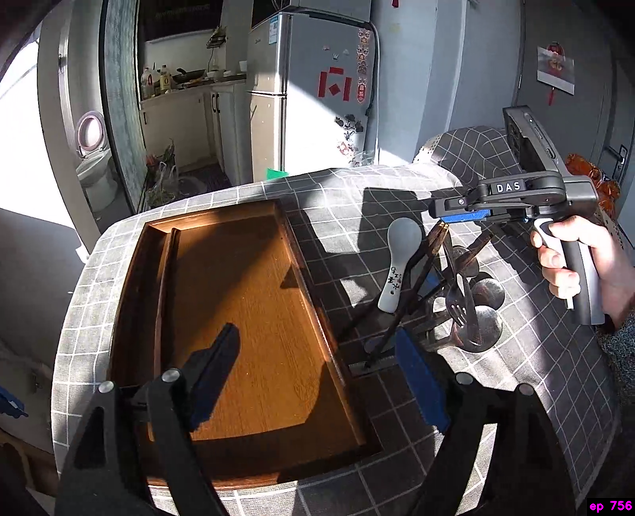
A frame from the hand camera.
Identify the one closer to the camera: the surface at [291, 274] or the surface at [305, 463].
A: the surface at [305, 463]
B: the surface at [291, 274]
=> A
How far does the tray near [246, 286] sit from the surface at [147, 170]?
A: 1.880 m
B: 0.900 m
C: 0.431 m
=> A
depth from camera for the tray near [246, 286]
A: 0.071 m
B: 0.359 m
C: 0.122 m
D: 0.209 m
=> D
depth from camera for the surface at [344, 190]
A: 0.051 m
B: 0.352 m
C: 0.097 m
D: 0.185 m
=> B
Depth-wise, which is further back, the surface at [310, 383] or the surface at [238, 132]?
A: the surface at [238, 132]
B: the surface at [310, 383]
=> A
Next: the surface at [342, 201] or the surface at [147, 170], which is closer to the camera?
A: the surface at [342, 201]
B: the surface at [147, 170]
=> A
